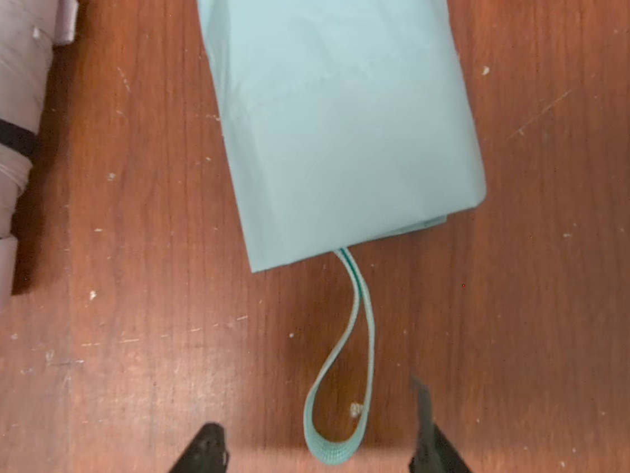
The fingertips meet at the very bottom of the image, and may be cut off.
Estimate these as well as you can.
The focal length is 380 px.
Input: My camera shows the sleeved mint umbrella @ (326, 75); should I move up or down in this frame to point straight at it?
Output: up
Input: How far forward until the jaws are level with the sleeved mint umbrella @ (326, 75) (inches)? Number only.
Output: 2
